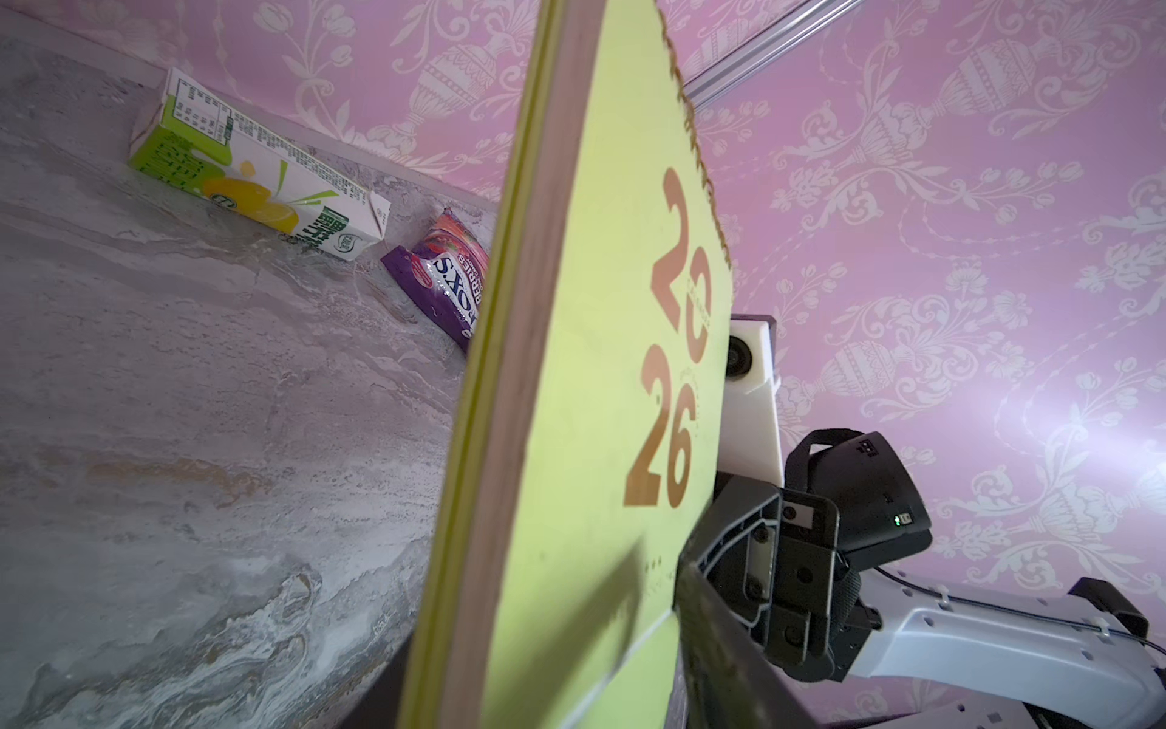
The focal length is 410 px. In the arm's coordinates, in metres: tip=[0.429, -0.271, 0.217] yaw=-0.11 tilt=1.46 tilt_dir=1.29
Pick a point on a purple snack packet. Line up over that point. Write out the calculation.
Purple snack packet: at (439, 271)
Where the gripper would land: (160, 723)
Gap right in the image ≈ -0.004 m
Gap up in the image ≈ 0.310 m
Image right, in the arm's axes = (cos(yaw), sin(yaw)) = (cos(-0.11), sin(-0.11)) = (0.994, -0.110)
Image up, in the arm's axes = (-sin(yaw), cos(yaw)) = (0.110, 0.994)
Move = gap right × image right + gap up × image up = -0.004 × (0.994, -0.110) + 0.310 × (0.110, 0.994) = (0.030, 0.309) m
Goal = tip + move = (0.429, -0.271) + (0.030, 0.309) = (0.459, 0.038) m
Distance to move = √(0.030² + 0.309²) = 0.310 m
Lined up to begin with (within 0.02 m)? 0.310 ≥ 0.02, so no
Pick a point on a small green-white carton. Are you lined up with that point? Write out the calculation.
Small green-white carton: at (196, 145)
Where the gripper would land: (160, 723)
Gap right in the image ≈ -0.154 m (measured in the arm's xy plane; from this camera angle, the point appears right of the landing spot)
Gap up in the image ≈ 0.205 m
Image right, in the arm's axes = (cos(yaw), sin(yaw)) = (cos(-0.11), sin(-0.11)) = (0.994, -0.110)
Image up, in the arm's axes = (-sin(yaw), cos(yaw)) = (0.110, 0.994)
Move = gap right × image right + gap up × image up = -0.154 × (0.994, -0.110) + 0.205 × (0.110, 0.994) = (-0.131, 0.221) m
Goal = tip + move = (0.429, -0.271) + (-0.131, 0.221) = (0.298, -0.050) m
Distance to move = √((-0.131)² + 0.221²) = 0.257 m
Lined up (within 0.02 m)? 0.257 ≥ 0.02, so no
